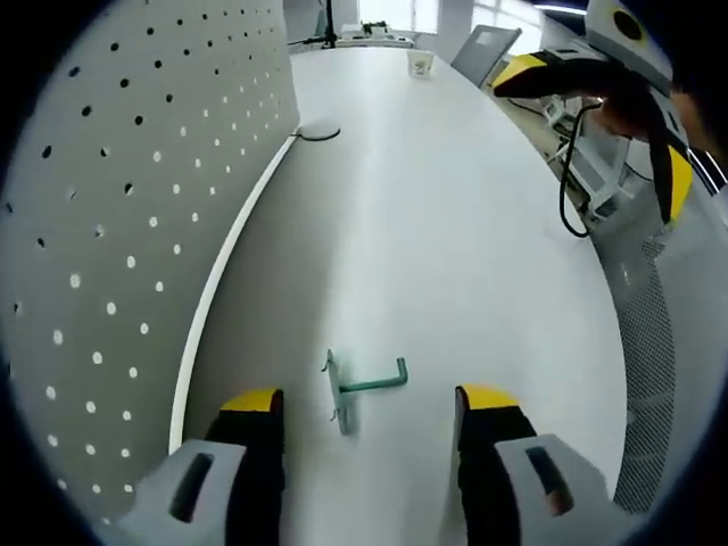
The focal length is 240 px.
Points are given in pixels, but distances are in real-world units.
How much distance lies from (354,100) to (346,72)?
316mm

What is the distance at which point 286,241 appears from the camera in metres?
0.17

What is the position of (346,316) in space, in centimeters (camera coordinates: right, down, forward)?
(-1.3, 2.3, 14.5)

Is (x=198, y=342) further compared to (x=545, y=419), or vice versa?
(x=198, y=342)

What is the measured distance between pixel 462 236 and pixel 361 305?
3.80 inches

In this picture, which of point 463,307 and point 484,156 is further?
point 484,156

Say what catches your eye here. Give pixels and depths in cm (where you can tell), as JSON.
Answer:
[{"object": "green hook assembly", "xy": [362, 388], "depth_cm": 11.5}, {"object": "white table", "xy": [455, 262], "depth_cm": 16.4}, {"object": "paper cup", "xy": [422, 64]}]

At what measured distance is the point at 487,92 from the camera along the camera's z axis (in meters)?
0.44

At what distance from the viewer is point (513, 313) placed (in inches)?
5.62

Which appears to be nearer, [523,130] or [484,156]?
[484,156]

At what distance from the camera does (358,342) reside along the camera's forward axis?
13.6cm

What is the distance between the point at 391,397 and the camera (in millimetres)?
120

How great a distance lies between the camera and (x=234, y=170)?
0.16m

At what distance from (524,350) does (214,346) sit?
20.6 centimetres

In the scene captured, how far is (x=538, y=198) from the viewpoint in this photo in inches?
8.14

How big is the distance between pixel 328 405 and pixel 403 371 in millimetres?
46

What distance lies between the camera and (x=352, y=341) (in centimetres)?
13.7

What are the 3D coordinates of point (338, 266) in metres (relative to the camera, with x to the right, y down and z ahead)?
(-0.020, -0.008, 0.162)
